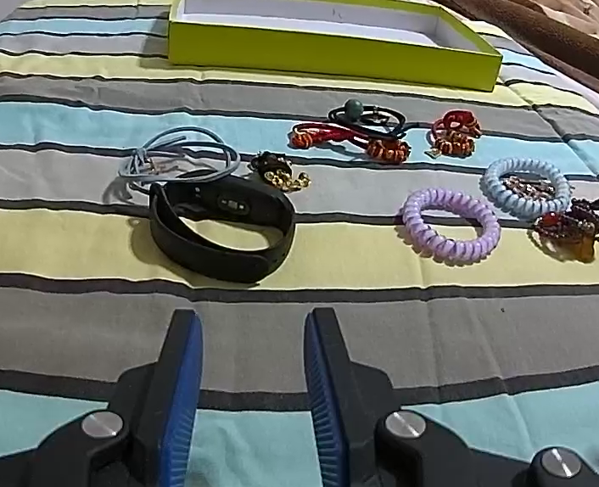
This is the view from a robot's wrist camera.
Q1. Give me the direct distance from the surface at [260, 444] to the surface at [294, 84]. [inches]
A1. They're about 11 in apart.

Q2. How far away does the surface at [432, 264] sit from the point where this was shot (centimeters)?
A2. 23 cm.

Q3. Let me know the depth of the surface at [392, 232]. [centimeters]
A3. Roughly 25 cm.

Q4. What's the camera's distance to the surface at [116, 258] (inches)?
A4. The depth is 8 in.

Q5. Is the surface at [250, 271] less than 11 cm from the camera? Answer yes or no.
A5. no

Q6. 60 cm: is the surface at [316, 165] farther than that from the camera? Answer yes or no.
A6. no

